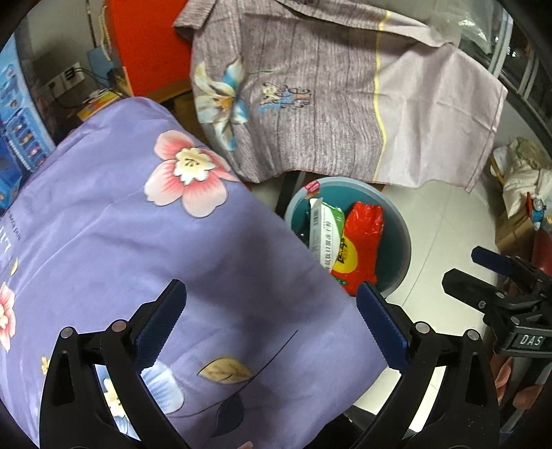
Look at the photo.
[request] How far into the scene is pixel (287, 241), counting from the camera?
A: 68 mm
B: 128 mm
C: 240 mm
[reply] C
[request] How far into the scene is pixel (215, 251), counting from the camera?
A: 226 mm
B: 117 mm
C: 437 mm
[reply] A
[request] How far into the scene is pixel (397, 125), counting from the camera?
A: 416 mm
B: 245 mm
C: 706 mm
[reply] A
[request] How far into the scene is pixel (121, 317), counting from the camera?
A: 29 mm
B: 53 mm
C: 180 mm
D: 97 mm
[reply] C
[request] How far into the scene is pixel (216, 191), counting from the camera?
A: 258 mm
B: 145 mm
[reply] A
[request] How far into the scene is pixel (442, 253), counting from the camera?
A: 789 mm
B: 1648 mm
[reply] A
